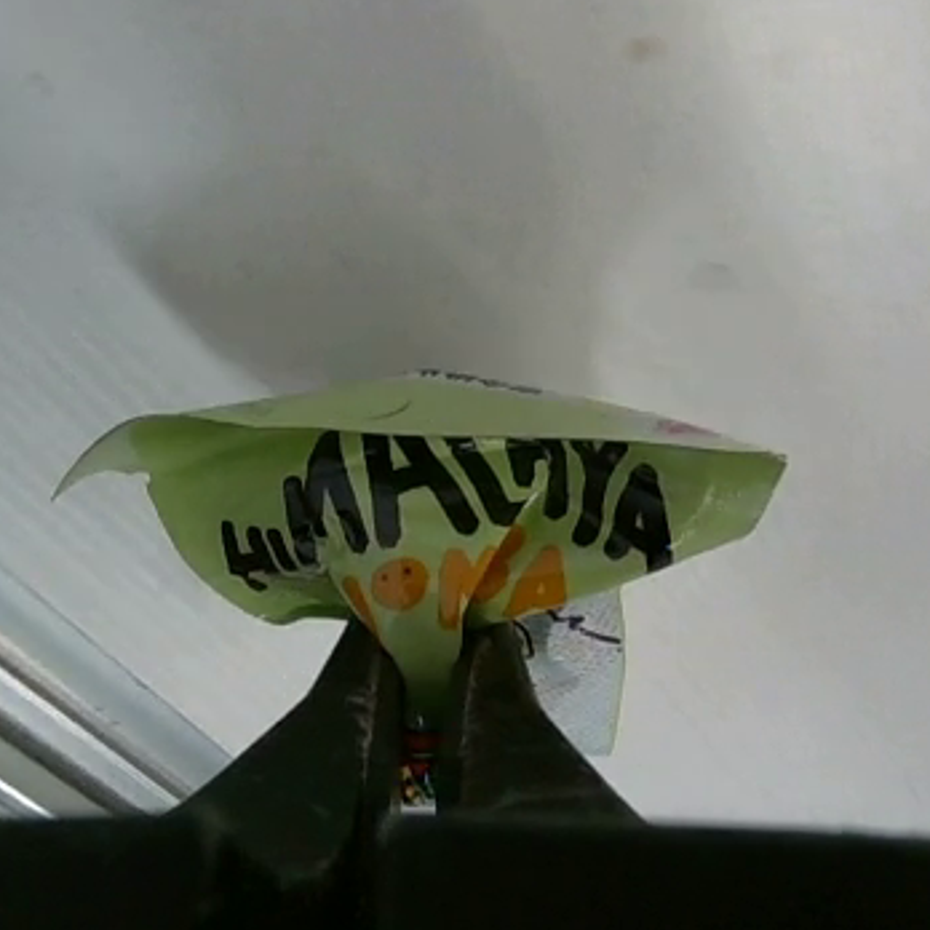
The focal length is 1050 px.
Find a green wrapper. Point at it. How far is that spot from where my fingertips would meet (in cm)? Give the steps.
Where the fingertips would meet: at (441, 636), depth ≈ 14.9 cm
Green wrapper: at (426, 506), depth ≈ 12.0 cm
Forward = object depth - fingertip depth = 12.0 - 14.9 = -2.9 cm
Right of the fingertips ≈ -0.1 cm
Down from the fingertips ≈ -1.8 cm
Distance = √(forward² + right² + down²) = √((-2.9)² + (-0.1)² + (-1.8)²) = 3.4 cm
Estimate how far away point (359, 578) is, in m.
0.12
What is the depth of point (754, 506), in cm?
12.3
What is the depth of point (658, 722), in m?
0.22
